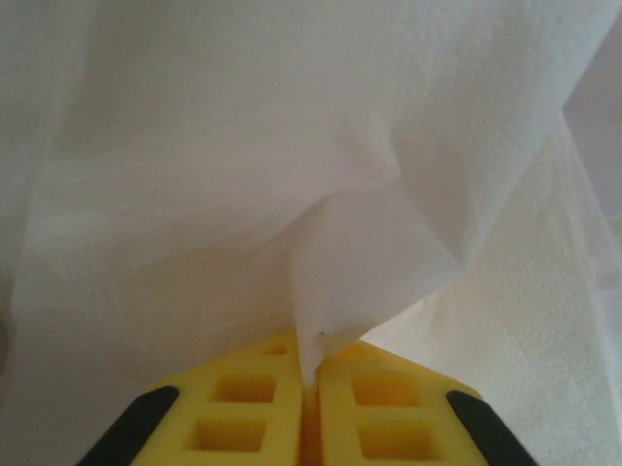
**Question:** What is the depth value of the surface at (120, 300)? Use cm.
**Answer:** Roughly 7.5 centimetres.

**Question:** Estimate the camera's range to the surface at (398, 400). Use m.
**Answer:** Roughly 0.071 metres.

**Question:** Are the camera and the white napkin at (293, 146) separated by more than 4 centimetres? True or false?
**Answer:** True.

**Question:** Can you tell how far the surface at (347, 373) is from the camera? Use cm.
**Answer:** Roughly 6.9 centimetres.

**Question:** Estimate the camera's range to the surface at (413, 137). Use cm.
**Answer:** Roughly 7.5 centimetres.

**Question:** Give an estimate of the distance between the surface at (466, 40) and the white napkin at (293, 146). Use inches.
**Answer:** Roughly 1.5 inches.

